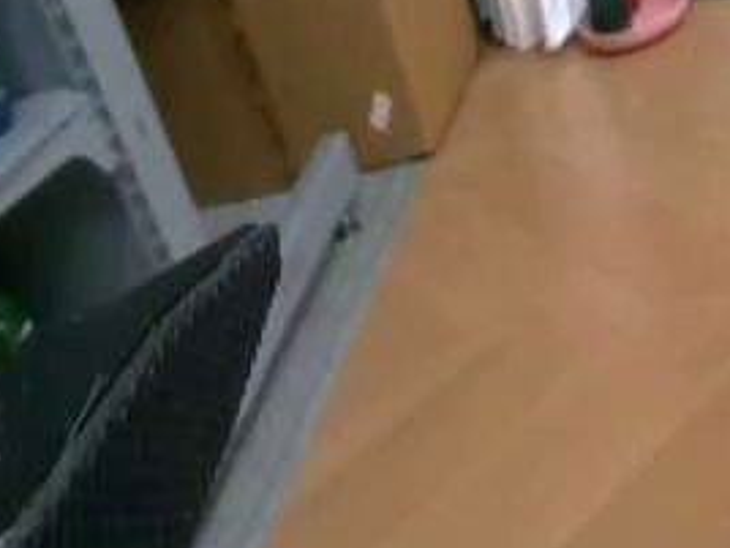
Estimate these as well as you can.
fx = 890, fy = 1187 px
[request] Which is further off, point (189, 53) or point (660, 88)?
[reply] Point (189, 53).
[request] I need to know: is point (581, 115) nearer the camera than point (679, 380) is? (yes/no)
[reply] No.
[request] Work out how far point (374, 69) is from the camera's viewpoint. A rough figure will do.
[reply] 139 cm.
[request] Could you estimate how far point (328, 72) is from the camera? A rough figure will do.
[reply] 142 cm.
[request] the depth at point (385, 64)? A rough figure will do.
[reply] 138 cm.
